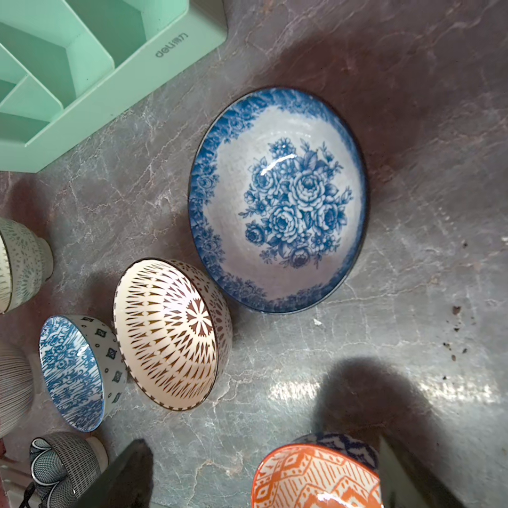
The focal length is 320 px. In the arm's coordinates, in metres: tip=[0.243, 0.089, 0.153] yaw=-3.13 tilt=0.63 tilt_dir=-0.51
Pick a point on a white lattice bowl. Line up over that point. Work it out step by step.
White lattice bowl: pixel (170, 310)
Where the gripper would land: (376, 325)
Offset right in the image ≈ -0.176 m
Offset up in the image ≈ -0.012 m (measured parallel to the ground, though from here the point appears above the landing spot)
Image right, in the arm's axes = (cos(yaw), sin(yaw)) = (cos(-3.13), sin(-3.13)) = (-1.000, -0.012)
Image up, in the arm's axes = (-sin(yaw), cos(yaw)) = (0.012, -1.000)
Move = offset right * image right + offset up * image up = -0.176 * (-1.000, -0.012) + (-0.012) * (0.012, -1.000) = (0.176, 0.014) m
Goal = tip + move = (0.243, 0.089) + (0.176, 0.014) = (0.419, 0.103) m
Length of the move = sqrt(0.176^2 + 0.014^2) = 0.177 m
Lined up to begin with (within 0.02 m)? 0.177 >= 0.02, so no
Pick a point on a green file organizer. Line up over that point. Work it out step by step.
Green file organizer: pixel (54, 63)
Where the gripper would land: (376, 325)
Offset right in the image ≈ -0.281 m
Offset up in the image ≈ 0.193 m
Image right, in the arm's axes = (cos(yaw), sin(yaw)) = (cos(-3.13), sin(-3.13)) = (-1.000, -0.012)
Image up, in the arm's axes = (-sin(yaw), cos(yaw)) = (0.012, -1.000)
Move = offset right * image right + offset up * image up = -0.281 * (-1.000, -0.012) + 0.193 * (0.012, -1.000) = (0.283, -0.190) m
Goal = tip + move = (0.243, 0.089) + (0.283, -0.190) = (0.526, -0.101) m
Length of the move = sqrt(0.283^2 + (-0.190)^2) = 0.341 m
Lined up to begin with (within 0.02 m)? 0.341 >= 0.02, so no
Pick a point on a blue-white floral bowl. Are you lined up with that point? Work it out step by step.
Blue-white floral bowl: pixel (277, 195)
Where the gripper would land: (376, 325)
Offset right in the image ≈ -0.072 m
Offset up in the image ≈ 0.082 m
Image right, in the arm's axes = (cos(yaw), sin(yaw)) = (cos(-3.13), sin(-3.13)) = (-1.000, -0.012)
Image up, in the arm's axes = (-sin(yaw), cos(yaw)) = (0.012, -1.000)
Move = offset right * image right + offset up * image up = -0.072 * (-1.000, -0.012) + 0.082 * (0.012, -1.000) = (0.073, -0.081) m
Goal = tip + move = (0.243, 0.089) + (0.073, -0.081) = (0.316, 0.008) m
Length of the move = sqrt(0.073^2 + (-0.081)^2) = 0.109 m
Lined up (within 0.02 m)? 0.109 >= 0.02, so no
